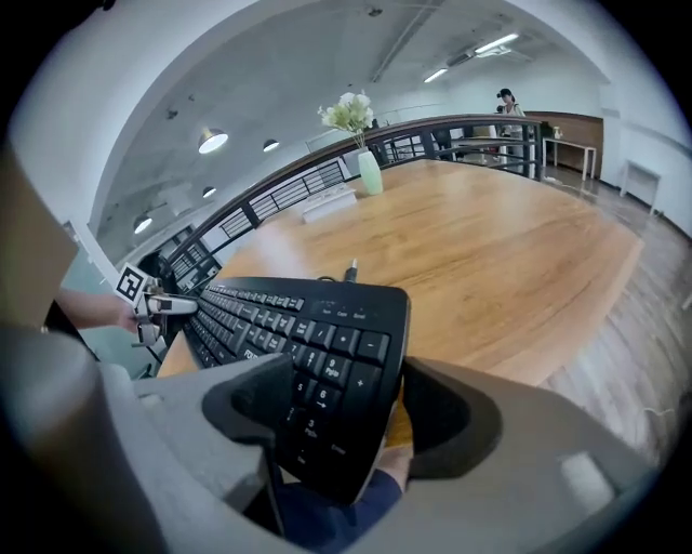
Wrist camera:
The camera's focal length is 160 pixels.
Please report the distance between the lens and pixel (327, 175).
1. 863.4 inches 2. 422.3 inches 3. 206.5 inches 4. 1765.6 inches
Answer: 3.
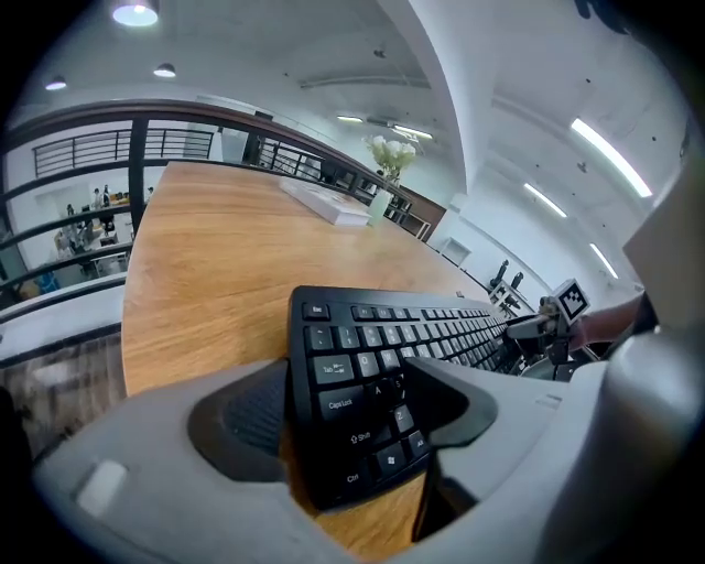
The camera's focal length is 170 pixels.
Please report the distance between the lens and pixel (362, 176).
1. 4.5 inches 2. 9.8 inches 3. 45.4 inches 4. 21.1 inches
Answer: 3.
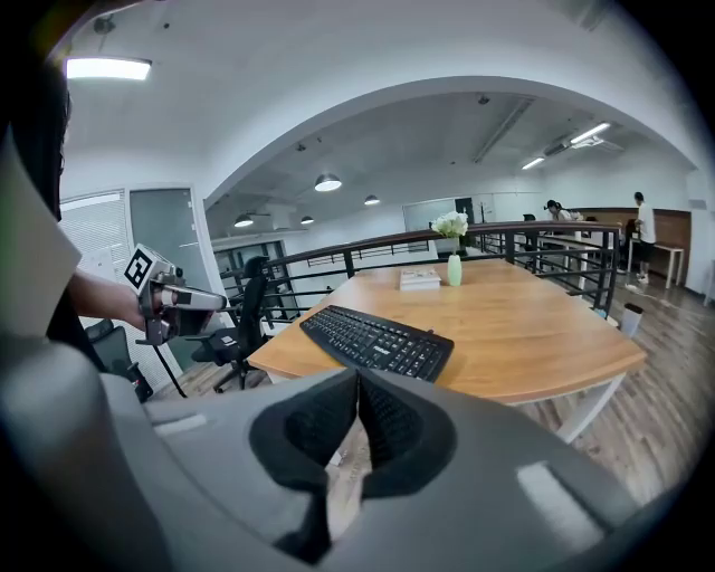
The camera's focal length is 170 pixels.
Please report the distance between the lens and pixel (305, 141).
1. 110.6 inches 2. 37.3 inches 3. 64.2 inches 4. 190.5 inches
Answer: 1.
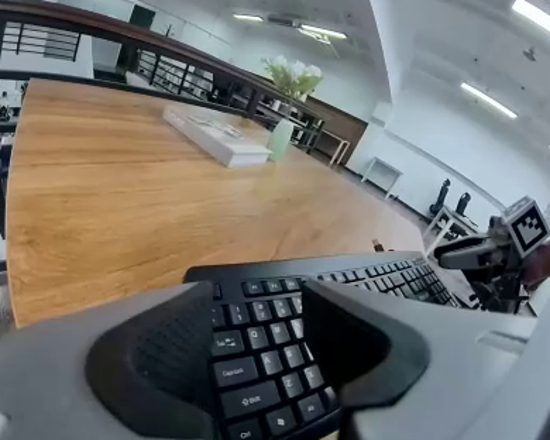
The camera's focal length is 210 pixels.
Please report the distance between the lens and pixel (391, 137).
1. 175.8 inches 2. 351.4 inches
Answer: 1.
